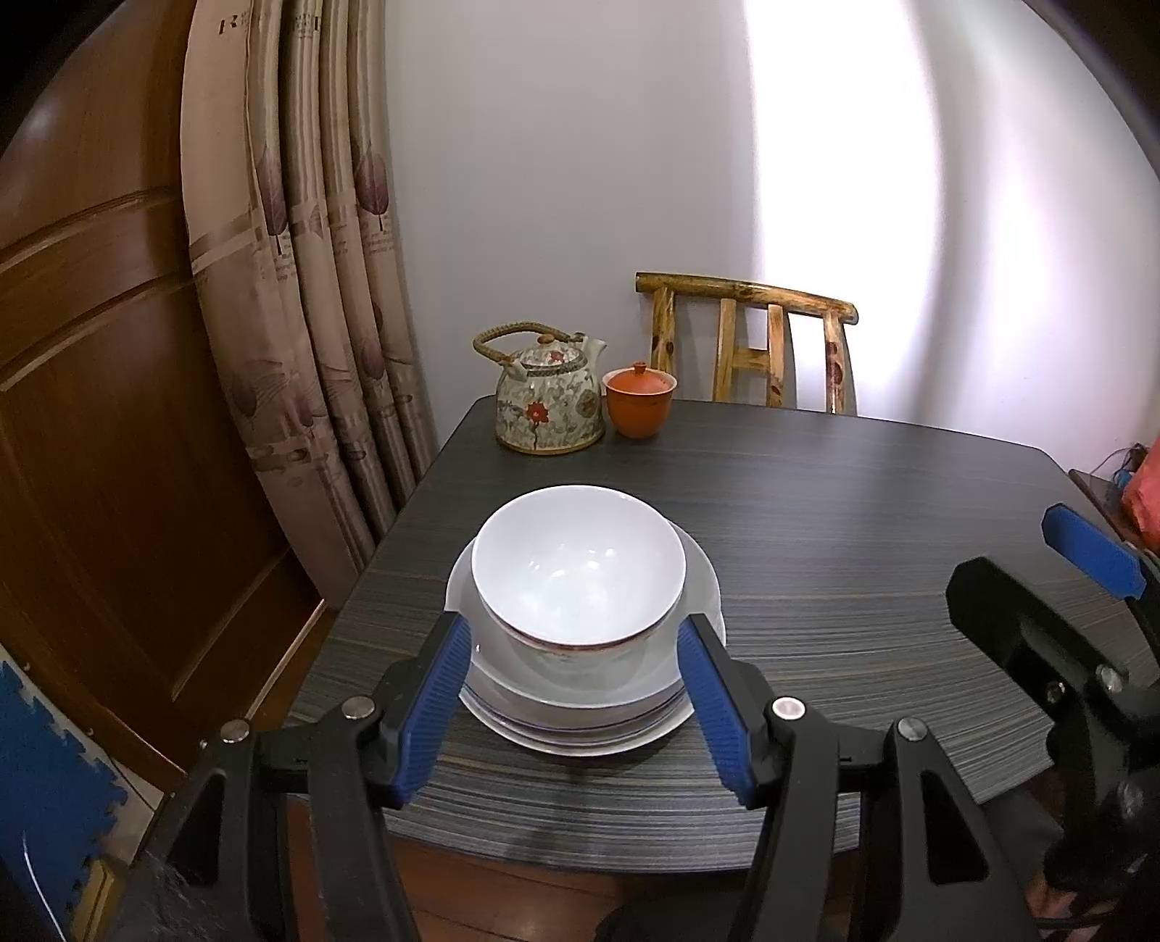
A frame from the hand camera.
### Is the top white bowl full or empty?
Empty

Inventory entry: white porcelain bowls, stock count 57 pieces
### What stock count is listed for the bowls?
The listed stock count is 57 pieces.

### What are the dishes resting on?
A dark, striped-grain table

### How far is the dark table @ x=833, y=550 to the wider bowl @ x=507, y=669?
31.5 cm

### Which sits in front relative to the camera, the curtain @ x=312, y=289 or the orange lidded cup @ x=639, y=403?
the orange lidded cup

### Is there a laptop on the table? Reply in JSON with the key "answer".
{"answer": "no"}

